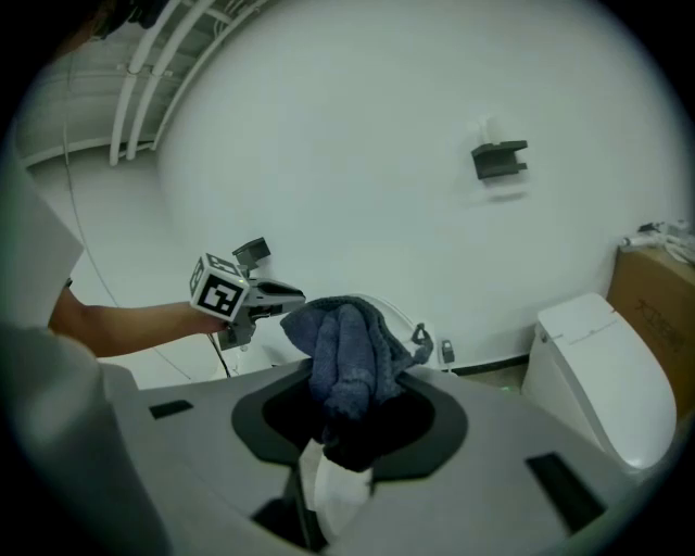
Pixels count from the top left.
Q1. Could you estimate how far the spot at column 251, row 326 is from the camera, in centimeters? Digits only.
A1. 24.5

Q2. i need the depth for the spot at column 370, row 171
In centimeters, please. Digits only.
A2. 51.9

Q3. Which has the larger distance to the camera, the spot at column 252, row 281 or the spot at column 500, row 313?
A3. spot at column 500, row 313

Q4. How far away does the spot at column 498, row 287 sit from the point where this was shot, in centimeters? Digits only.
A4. 53.9

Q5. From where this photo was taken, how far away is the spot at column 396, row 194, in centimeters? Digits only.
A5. 53.1

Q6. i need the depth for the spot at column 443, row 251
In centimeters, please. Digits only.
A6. 56.2

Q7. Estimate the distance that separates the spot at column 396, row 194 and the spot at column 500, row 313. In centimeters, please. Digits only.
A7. 68.5

